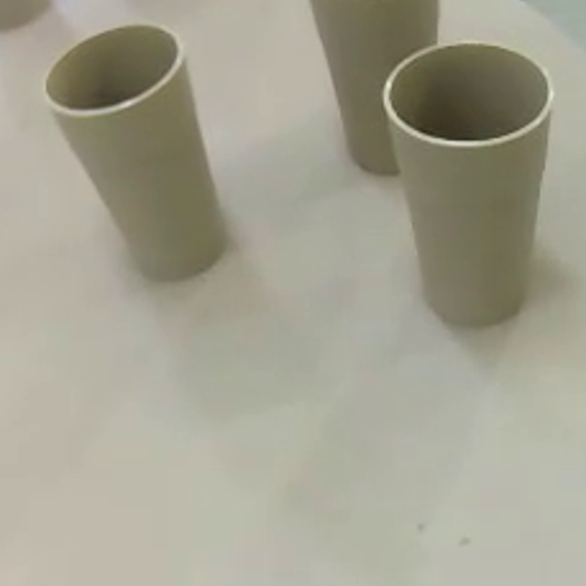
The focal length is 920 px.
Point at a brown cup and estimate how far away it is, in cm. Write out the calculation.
Pixel: (90, 78)
Endpoints: (86, 168), (200, 140)
Size in pixels = √((200 − 86)² + (168 − 140)²) = 117 px
True size ≈ 7.1 cm
Distance from the camera = focal length × true size ÷ size in pixels = 920 × 7.1 ÷ 117 = 55.8 cm
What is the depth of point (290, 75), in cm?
72.8
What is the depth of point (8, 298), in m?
0.633
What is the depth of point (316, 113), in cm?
69.7
